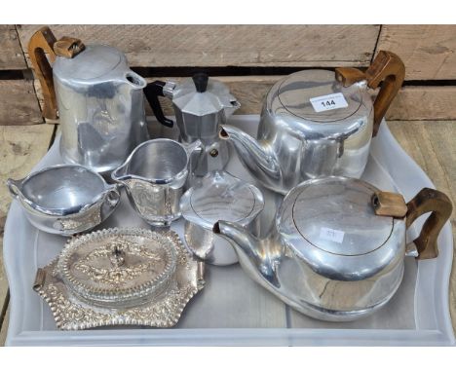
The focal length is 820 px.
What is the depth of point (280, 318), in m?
0.893
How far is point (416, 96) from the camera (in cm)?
116.1
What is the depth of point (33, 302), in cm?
88.9
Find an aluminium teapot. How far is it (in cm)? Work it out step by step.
Location: (338, 246)
Edges: (243, 266), (447, 219)
Size in the image = sqrt((447 - 243)**2 + (266 - 219)**2) = 209 px
Actual size ~ 22.0 cm
Depth = focal length * actual size / size in the image = 820 * 22.0 / 209 = 86.3 cm
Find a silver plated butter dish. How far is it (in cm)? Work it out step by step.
Location: (119, 279)
Edges: (33, 288), (203, 271)
Size in the image = sqrt((203 - 33)**2 + (288 - 271)**2) = 171 px
Actual size ~ 18.8 cm
Depth = focal length * actual size / size in the image = 820 * 18.8 / 171 = 90.2 cm
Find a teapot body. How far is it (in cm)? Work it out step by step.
Location: (316, 136)
Edges: (264, 146), (372, 122)
Size in the image = sqrt((372 - 264)**2 + (146 - 122)**2) = 111 px
Actual size ~ 12.8 cm
Depth = focal length * actual size / size in the image = 820 * 12.8 / 111 = 94.6 cm
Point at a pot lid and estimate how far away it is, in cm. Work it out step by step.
Location: (119, 265)
Edges: (59, 272), (175, 258)
Size in the image = sqrt((175 - 59)**2 + (272 - 258)**2) = 117 px
Actual size ~ 13.1 cm
Depth = focal length * actual size / size in the image = 820 * 13.1 / 117 = 91.8 cm
